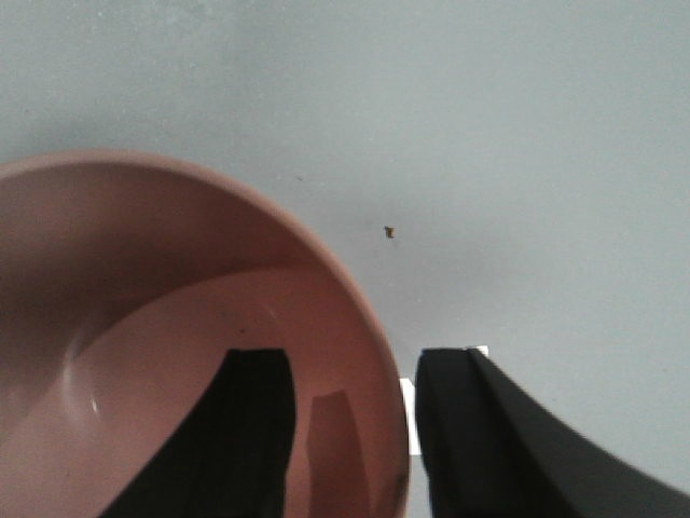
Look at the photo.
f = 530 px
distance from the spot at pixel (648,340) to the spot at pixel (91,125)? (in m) 0.192 m.
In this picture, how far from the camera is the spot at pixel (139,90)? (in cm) 16.2 cm.
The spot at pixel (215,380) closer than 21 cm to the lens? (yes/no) Yes.
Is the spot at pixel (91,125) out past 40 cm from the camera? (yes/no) No.
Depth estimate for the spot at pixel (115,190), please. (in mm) 133 mm.
